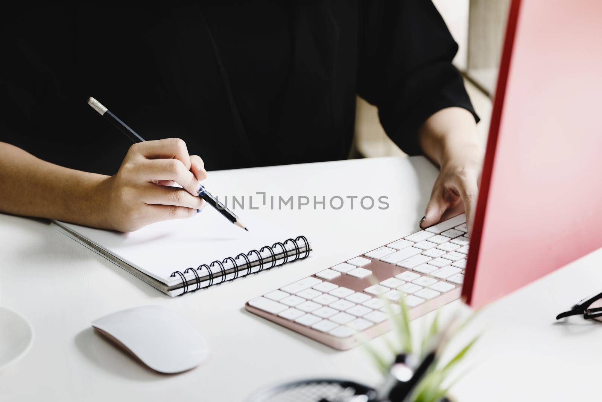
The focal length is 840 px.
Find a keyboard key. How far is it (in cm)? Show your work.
Location: (401, 255)
Opposite edges: (381, 260), (421, 249)
Size in pixels = √((421 - 381)² + (260 - 249)²) = 41 px
True size ≈ 3.8 cm
Depth = focal length · true size / size in pixels = 840 · 3.8 / 41 = 77.9 cm
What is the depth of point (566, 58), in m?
0.57
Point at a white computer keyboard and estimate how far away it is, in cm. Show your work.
Location: (371, 284)
Opposite edges: (259, 315), (467, 252)
Size in pixels = √((467 - 259)² + (315 - 252)²) = 217 px
True size ≈ 18.8 cm
Depth = focal length · true size / size in pixels = 840 · 18.8 / 217 = 72.8 cm
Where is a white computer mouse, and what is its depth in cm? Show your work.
Location: (156, 338)
Opposite edges: (98, 319), (206, 356)
Size in pixels = √((206 - 98)² + (356 - 319)²) = 114 px
True size ≈ 9.0 cm
Depth = focal length · true size / size in pixels = 840 · 9.0 / 114 = 66.3 cm
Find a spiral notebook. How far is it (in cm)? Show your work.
Location: (193, 251)
Opposite edges: (54, 223), (310, 251)
Size in pixels = √((310 - 54)² + (251 - 223)²) = 258 px
True size ≈ 24.8 cm
Depth = focal length · true size / size in pixels = 840 · 24.8 / 258 = 80.7 cm
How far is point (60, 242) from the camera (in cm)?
86.0
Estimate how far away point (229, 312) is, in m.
0.72
